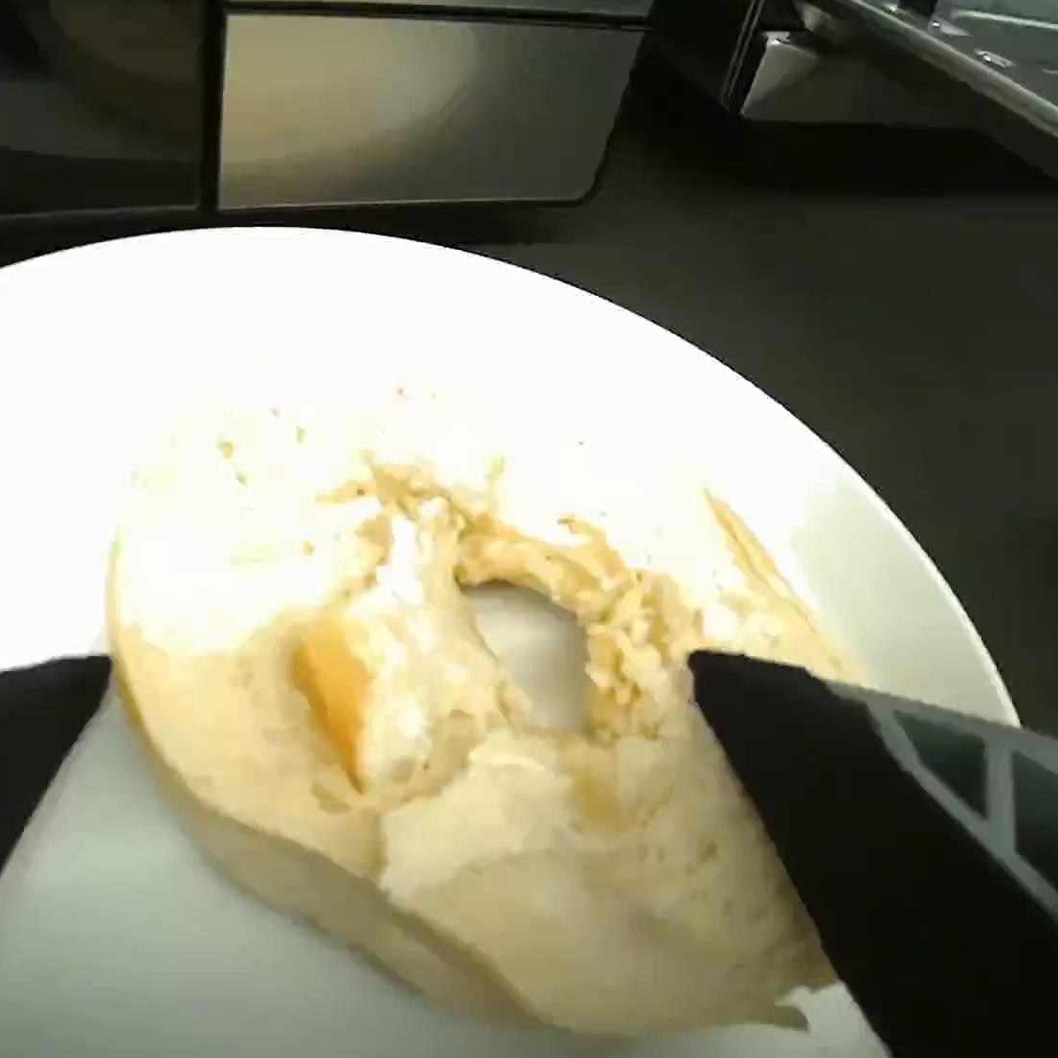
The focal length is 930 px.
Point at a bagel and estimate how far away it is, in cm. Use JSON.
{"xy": [334, 727], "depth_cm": 10.0}
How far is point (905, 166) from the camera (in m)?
0.289
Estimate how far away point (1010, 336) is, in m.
0.228
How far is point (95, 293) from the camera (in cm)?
14.5
